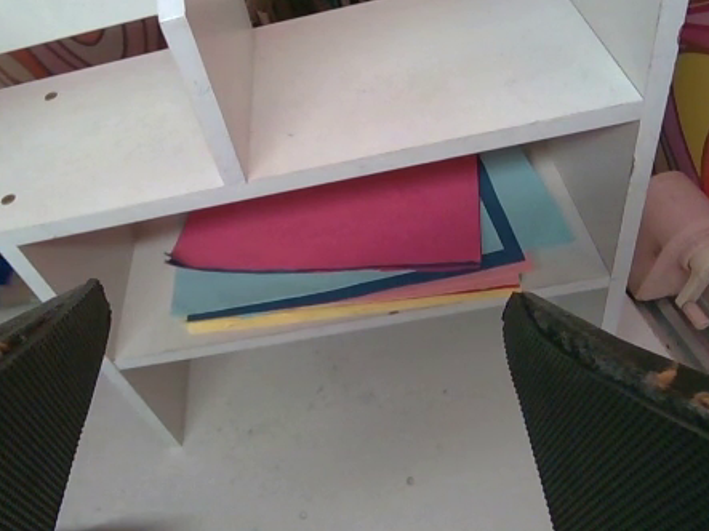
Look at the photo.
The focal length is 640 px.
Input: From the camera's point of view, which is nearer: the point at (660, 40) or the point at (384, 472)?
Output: The point at (660, 40)
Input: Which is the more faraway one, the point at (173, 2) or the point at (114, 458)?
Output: The point at (114, 458)
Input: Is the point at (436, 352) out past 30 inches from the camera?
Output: No
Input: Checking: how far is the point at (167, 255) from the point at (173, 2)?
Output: 9.7 inches
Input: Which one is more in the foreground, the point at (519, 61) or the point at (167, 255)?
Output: The point at (519, 61)
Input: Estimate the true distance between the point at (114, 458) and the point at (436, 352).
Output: 10.5 inches
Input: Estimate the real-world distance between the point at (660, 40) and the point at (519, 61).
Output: 2.8 inches
